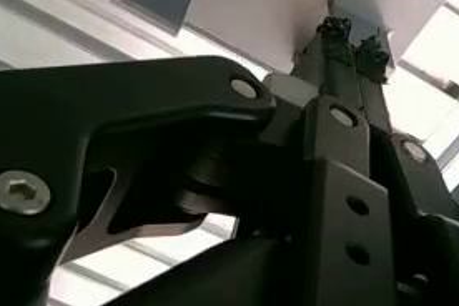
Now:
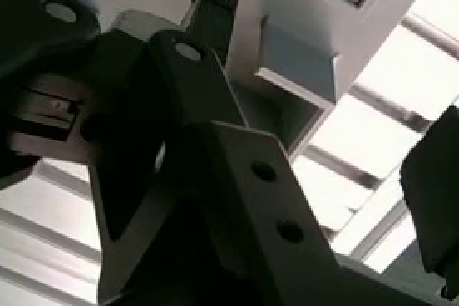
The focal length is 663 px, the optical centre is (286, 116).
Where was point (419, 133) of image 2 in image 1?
[455, 100]
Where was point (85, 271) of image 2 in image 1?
hidden
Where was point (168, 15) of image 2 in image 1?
out of view
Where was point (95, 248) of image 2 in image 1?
hidden
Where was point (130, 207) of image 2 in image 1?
on the gripper
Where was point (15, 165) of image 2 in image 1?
on the gripper
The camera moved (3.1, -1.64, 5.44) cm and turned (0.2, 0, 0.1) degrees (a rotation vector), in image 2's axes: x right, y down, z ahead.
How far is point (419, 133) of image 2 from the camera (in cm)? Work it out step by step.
Same point in image 1: (455, 100)
Lens distortion: small
With the camera's turn undone = (455, 100) rotated by (-0.2, 0, -0.1) degrees = (455, 102)
Shift in x = 455 − 419 = 36 px
Pixels from centre = 455 − 286 = 169 px
Depth = (focal length × move right − pixels from centre × move ahead) ÷ shift = (663 × 3.1 − 169 × 5.44) ÷ 36 = (2055.3 − 919.36) ÷ 36 = 1135.94 ÷ 36 = 31.6 cm
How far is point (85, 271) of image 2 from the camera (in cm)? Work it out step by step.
Same point in image 1: hidden, so can't triangulate
Estimated depth ≈ 36.4 cm
